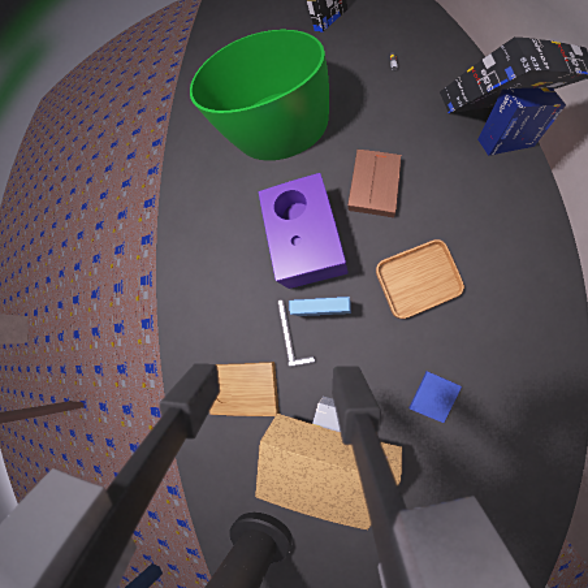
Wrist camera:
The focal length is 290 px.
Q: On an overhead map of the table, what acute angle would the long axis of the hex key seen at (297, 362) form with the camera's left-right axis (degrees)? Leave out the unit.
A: 79
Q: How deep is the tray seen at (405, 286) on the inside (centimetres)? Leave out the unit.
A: 1.1
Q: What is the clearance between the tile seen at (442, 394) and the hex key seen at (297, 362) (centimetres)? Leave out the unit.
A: 12.2
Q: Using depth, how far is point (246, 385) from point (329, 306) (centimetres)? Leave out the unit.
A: 14.0
